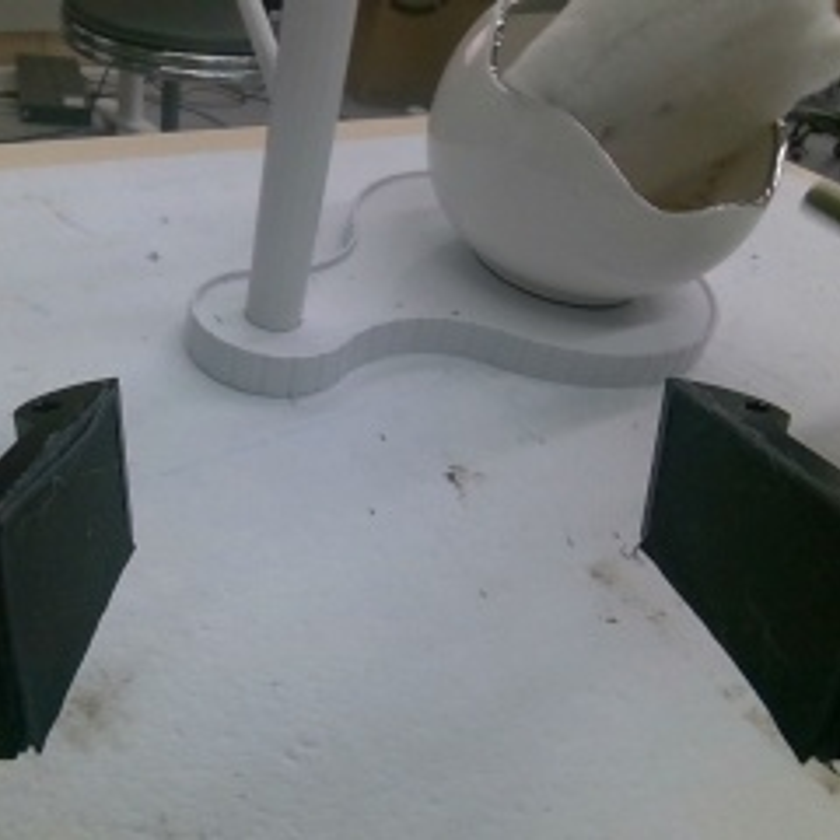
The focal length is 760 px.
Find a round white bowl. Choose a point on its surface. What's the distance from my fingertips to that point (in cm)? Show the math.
Where the fingertips would meet: pixel (391, 462), depth ≈ 11.2 cm
Round white bowl: pixel (551, 218), depth ≈ 26.6 cm
Forward = object depth - fingertip depth = 26.6 - 11.2 = 15.4 cm
Right of the fingertips ≈ 7.1 cm
Down from the fingertips ≈ -7.7 cm
Distance = √(forward² + right² + down²) = √(15.4² + 7.1² + (-7.7)²) = 18.6 cm
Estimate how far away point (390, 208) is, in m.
0.36
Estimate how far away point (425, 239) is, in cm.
33.6
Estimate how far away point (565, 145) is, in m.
0.25
